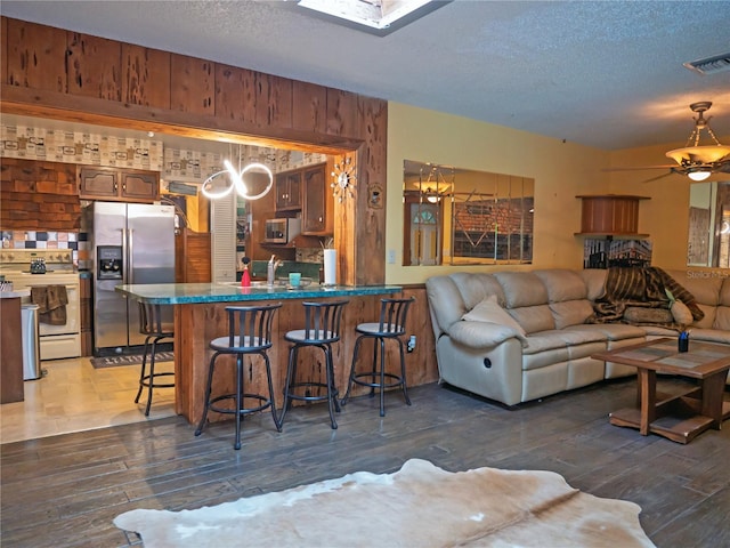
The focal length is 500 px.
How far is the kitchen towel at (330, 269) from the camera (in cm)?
441.8
